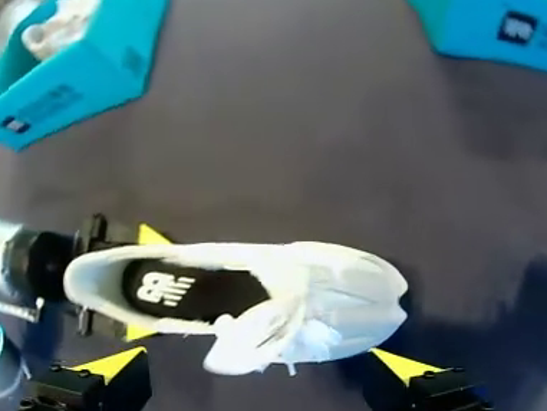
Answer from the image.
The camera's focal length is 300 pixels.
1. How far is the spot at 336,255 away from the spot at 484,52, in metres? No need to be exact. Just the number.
0.34
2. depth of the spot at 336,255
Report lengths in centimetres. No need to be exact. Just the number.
23
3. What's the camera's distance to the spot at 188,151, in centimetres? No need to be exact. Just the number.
35
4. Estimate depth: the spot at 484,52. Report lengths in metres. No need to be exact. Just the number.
0.28
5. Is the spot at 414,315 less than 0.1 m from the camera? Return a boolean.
false
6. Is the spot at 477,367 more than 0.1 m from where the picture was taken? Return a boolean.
true
